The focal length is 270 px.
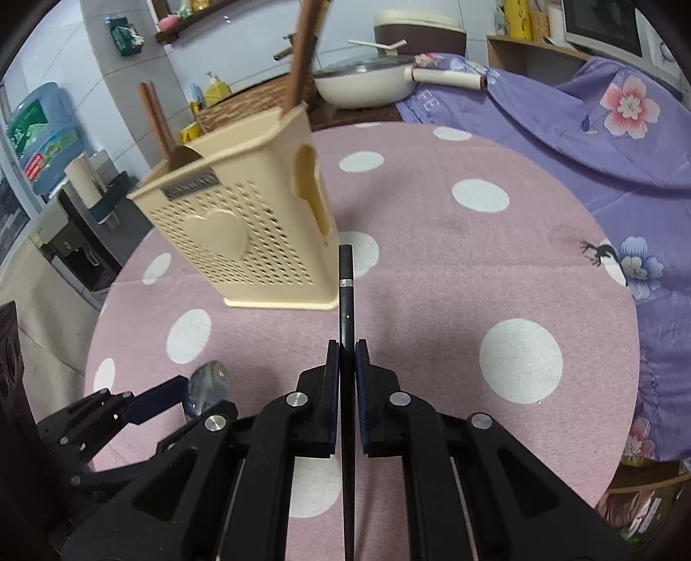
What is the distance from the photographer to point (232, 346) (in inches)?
9.13

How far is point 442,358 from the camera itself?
18.0cm

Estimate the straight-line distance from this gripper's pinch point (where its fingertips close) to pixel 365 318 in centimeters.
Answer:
9.0

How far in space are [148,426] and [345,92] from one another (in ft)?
2.404

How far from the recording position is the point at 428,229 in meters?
0.264

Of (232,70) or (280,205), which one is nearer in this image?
(280,205)

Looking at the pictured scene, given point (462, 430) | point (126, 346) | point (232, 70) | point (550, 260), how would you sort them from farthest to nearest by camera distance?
point (232, 70) → point (126, 346) → point (550, 260) → point (462, 430)

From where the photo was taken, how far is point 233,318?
0.253 m

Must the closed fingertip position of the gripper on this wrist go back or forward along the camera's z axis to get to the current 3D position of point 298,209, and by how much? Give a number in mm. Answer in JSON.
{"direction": "forward", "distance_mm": 25}

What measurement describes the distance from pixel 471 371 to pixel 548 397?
0.219 feet

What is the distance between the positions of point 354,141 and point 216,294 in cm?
36.4

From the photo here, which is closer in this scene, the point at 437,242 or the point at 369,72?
the point at 437,242

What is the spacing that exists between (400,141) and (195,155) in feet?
1.137

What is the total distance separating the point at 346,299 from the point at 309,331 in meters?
0.101

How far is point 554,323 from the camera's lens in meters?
0.166

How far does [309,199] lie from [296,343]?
0.119m

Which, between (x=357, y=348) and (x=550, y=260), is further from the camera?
(x=550, y=260)

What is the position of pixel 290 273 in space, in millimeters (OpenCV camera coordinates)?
(-42, -4, 201)

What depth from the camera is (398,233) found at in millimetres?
270

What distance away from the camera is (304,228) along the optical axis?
16.5 centimetres

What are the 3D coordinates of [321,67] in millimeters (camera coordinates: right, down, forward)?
(-92, -816, 788)

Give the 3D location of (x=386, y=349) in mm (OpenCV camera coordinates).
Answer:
(32, 54, 196)

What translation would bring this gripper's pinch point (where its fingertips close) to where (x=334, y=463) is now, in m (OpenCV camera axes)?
(-0.008, 0.090, 0.020)

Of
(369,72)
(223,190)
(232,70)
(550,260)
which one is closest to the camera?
(223,190)

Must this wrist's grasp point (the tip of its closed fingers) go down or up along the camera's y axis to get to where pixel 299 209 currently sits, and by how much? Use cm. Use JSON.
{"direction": "up", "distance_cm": 7.8}

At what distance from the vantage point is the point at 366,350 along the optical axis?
11.2 centimetres

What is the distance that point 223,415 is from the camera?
68 mm
